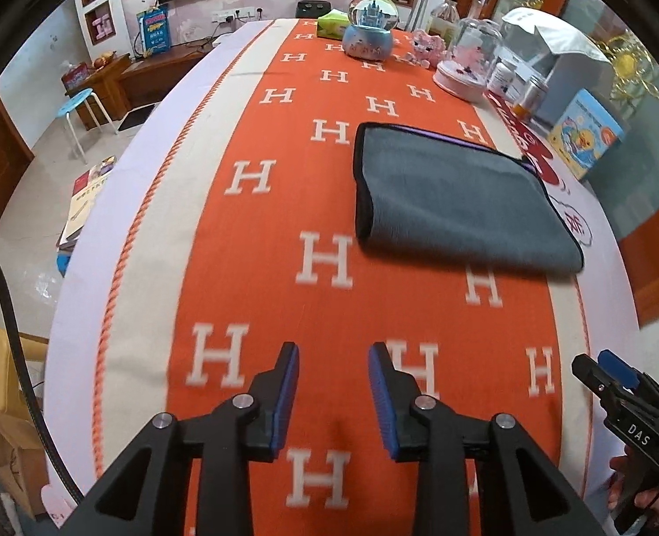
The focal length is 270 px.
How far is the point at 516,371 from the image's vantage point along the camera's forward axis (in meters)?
0.194

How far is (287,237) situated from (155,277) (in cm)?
12.4

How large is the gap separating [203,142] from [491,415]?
415mm

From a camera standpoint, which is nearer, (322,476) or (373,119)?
(322,476)

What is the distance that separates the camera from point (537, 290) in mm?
235

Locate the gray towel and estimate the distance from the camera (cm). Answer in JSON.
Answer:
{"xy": [455, 204], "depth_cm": 25.1}

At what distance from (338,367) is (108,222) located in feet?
0.920

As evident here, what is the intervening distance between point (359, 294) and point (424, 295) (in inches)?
2.22

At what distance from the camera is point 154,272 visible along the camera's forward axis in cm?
20.4

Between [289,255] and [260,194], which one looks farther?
[260,194]

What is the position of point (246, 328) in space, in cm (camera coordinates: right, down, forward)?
(-6.2, 4.5, 19.3)

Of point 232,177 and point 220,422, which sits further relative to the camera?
point 232,177

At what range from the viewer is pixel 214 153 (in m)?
0.270

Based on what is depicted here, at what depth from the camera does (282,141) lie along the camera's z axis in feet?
0.935

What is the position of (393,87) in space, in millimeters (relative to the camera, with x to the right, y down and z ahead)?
(106, -304, 375)

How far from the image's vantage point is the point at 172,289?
200 mm

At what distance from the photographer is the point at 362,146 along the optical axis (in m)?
0.264

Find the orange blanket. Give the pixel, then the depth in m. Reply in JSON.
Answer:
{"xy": [261, 266], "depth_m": 0.216}

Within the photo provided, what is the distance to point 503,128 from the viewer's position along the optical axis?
377 millimetres
